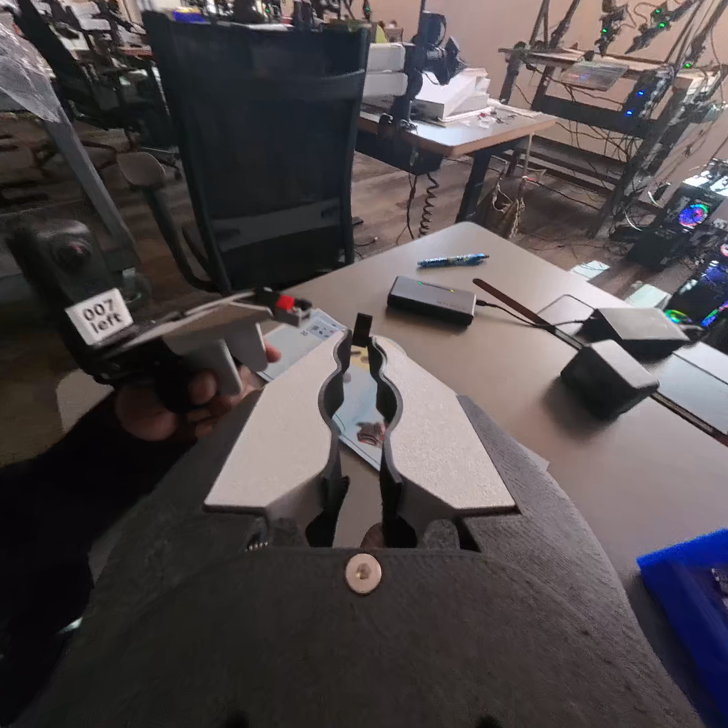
Q: Let me know the depth of the power bank at (431, 301). Answer in cm. Roughly is fine. Write numbers in words.
A: forty-five centimetres
Q: Estimate how far from the lens the open instruction booklet at (356, 394) is. Answer in cm. Roughly is fine. Write numbers in words.
A: thirty-six centimetres
Q: What is the distance between the camera and point (447, 97)? Answer in cm. Roughly is fine. Write numbers in words.
A: one hundred fifteen centimetres
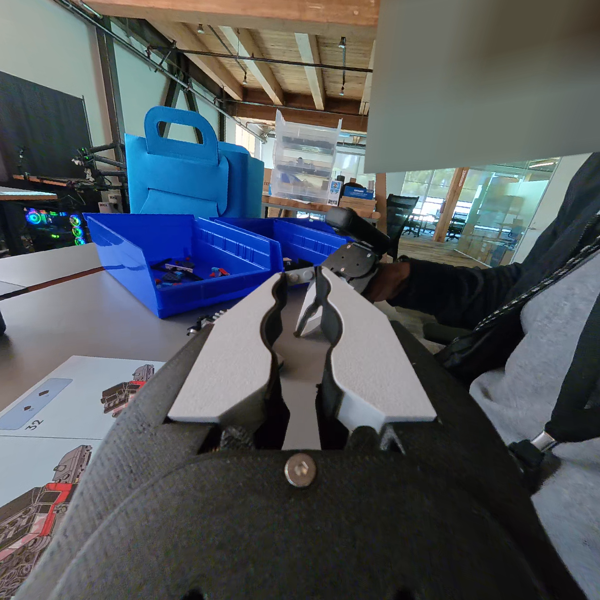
Q: Let me know the depth of the small light grey studded plate at (300, 276). Answer in cm. Roughly is fine. Write numbers in words.
A: fourteen centimetres
Q: Estimate how far from the lens point (512, 437) is. Answer in cm. Roughly is fine. Write numbers in words.
A: twenty-four centimetres
Q: What is the distance between the camera and point (234, 319)? Answer in cm. Roughly is fine. Write numbers in words.
A: ten centimetres
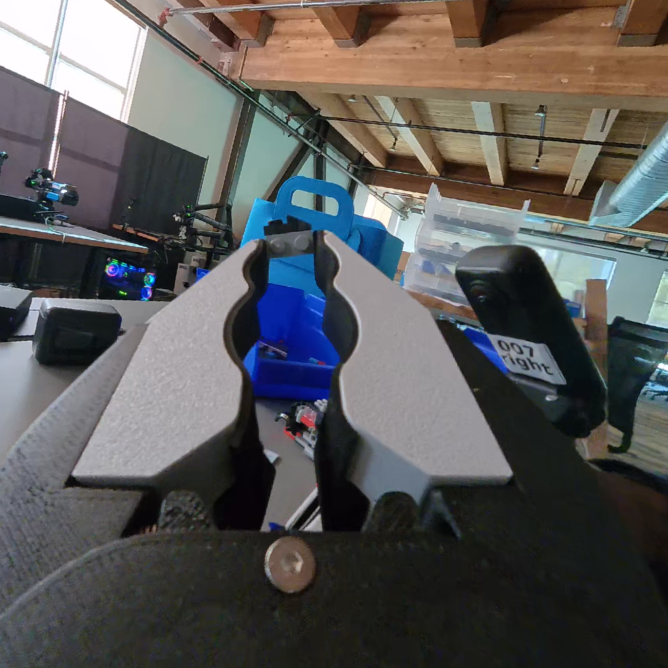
Q: Let me know the depth of the small grey studded lego plate at (292, 241). Answer in cm. Roughly is fine. Write numbers in words.
A: thirteen centimetres
Q: Estimate how far from the lens point (209, 478) is. Answer in cm. Roughly is fine. Write numbers in words.
A: seven centimetres
Q: What is the distance between the camera and point (19, 246)? Answer in cm. Roughly is fine. Write numbers in words.
A: two hundred sixty-eight centimetres
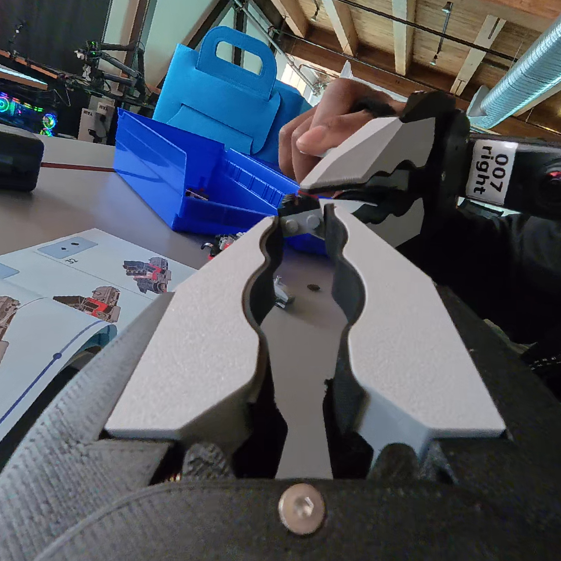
Q: Let me know the depth of the small grey-and-black lego assembly at (300, 219). Answer in cm. Roughly is fine. Write numbers in words.
A: fourteen centimetres
Q: Estimate how far from the lens the blue felt bag at (226, 104) is. Answer in cm. Roughly is fine. Write numbers in words.
A: eighty-one centimetres
Q: What is the distance between the camera and point (510, 431)? Answer in cm. Roughly is fine. Write numbers in words.
A: six centimetres
